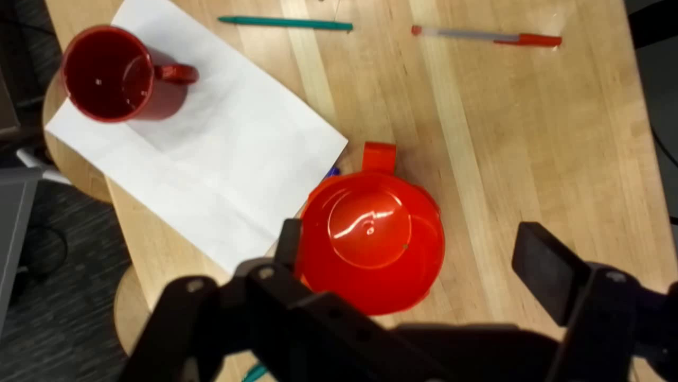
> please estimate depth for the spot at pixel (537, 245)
Its depth is about 142 mm.
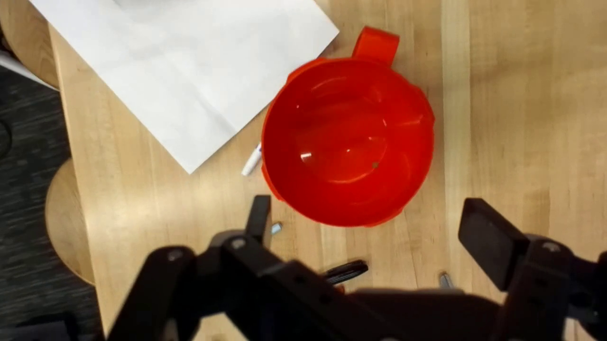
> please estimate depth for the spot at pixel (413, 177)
Its depth is about 294 mm.
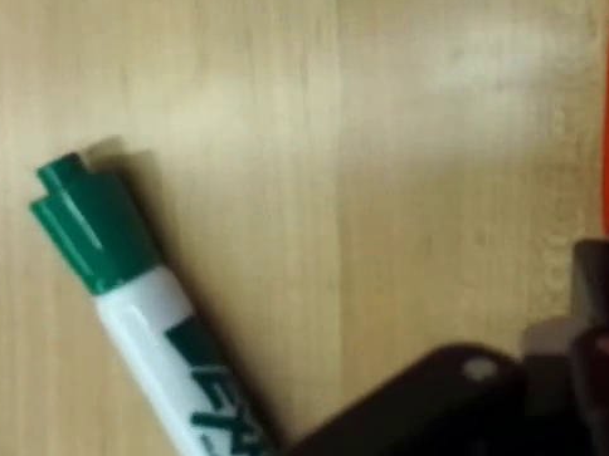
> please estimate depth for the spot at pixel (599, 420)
Its depth is about 98 mm.
